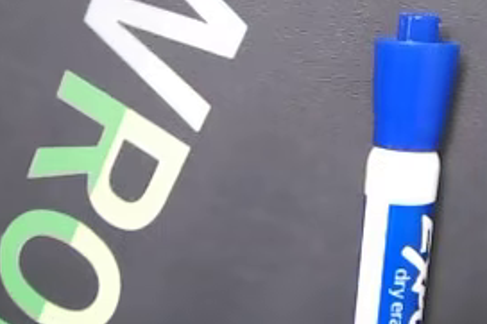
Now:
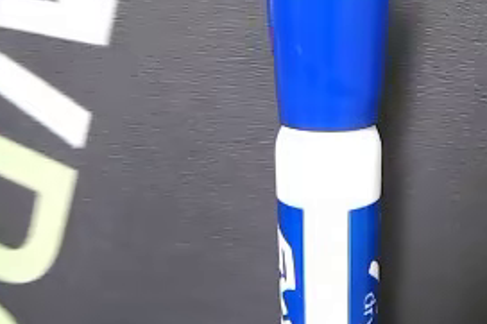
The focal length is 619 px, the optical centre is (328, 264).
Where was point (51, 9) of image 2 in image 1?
[199, 27]
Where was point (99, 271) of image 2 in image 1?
[194, 229]
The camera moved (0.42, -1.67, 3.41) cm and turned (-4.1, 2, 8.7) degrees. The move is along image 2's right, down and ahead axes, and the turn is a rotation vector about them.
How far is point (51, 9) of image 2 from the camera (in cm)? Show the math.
Same point in image 1: (199, 27)
Lens distortion: small
Without the rotation = (199, 27) rotated by (4.1, -2, -8.7) degrees = (133, -2)
Parallax in x = 133 - 51 = 82 px
Pixels from centre = 133 - 328 = -195 px
Depth = (focal length × move right - pixels from centre × move ahead) / parallax = (619 × 0.42 - (-195) × 3.41) / 82 = (259.98 - (-664.95)) / 82 = 924.93 / 82 = 11.3 cm
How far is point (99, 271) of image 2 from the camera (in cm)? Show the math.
Same point in image 1: (194, 229)
Lens distortion: small
Without the rotation = (194, 229) rotated by (4.1, -2, -8.7) degrees = (163, 207)
Parallax in x = 163 - 99 = 64 px
Pixels from centre = 163 - 328 = -165 px
Depth = (focal length × move right - pixels from centre × move ahead) / parallax = (619 × 0.42 - (-165) × 3.41) / 64 = (259.98 - (-562.65)) / 64 = 822.63 / 64 = 12.9 cm
